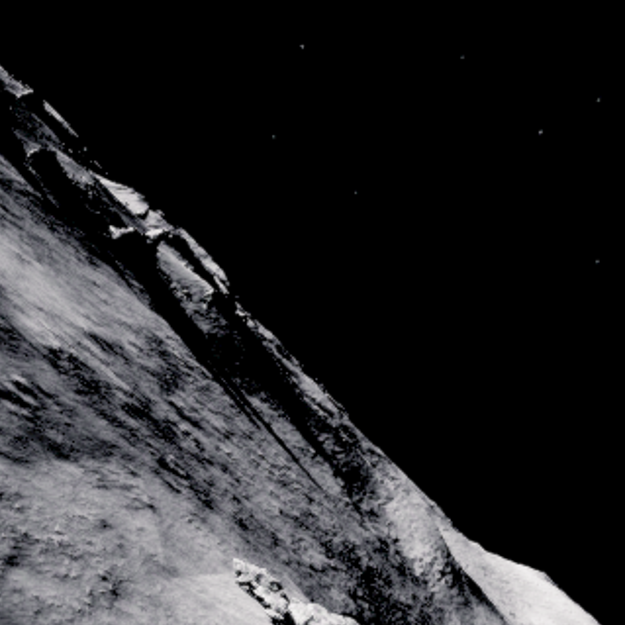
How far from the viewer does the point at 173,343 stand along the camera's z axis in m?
48.2

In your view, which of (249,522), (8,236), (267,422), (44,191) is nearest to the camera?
(249,522)

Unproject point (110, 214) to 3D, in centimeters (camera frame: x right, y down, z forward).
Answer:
(-2022, -969, 6033)

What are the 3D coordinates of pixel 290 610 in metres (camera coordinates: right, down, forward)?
(-0.64, 7.53, 16.11)

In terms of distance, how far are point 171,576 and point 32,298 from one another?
13.9 meters

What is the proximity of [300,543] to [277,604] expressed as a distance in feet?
62.3

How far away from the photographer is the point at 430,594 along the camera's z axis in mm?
57338

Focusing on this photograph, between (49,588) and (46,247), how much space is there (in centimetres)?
3264

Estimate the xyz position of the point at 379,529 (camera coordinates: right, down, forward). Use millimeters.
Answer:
(6024, 20834, 61505)

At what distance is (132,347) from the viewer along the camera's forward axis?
3521 cm

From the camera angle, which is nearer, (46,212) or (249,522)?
(249,522)

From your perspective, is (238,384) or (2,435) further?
(238,384)

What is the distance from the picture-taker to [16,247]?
30.6 m

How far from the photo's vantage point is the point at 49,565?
9.73 m

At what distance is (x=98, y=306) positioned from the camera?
122ft

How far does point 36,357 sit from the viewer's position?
54.7 feet

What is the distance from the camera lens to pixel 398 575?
52865 millimetres

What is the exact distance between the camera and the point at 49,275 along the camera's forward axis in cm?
3229

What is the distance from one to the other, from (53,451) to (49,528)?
9.70 feet

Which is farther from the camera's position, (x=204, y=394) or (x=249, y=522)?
(x=204, y=394)

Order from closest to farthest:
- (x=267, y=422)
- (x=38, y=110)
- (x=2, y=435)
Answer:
1. (x=2, y=435)
2. (x=267, y=422)
3. (x=38, y=110)

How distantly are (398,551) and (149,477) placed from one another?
48.5 metres

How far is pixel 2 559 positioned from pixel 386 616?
119 ft
